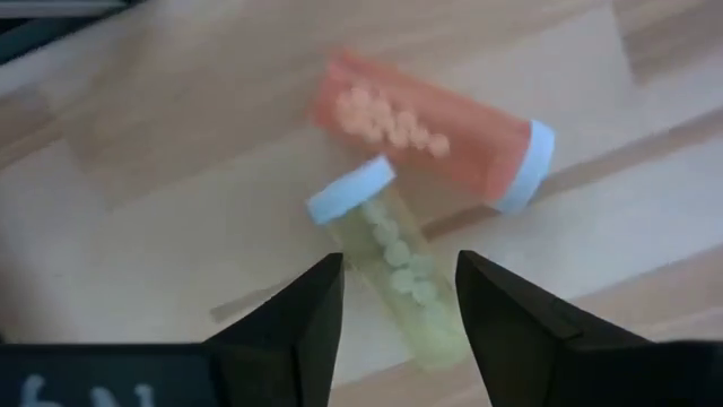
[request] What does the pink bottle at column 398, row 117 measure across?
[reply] ~0.024 m.
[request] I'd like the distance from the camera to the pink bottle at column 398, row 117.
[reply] ~0.108 m.
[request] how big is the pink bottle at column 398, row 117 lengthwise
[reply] ~0.070 m.
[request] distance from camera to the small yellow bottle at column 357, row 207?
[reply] ~0.109 m.
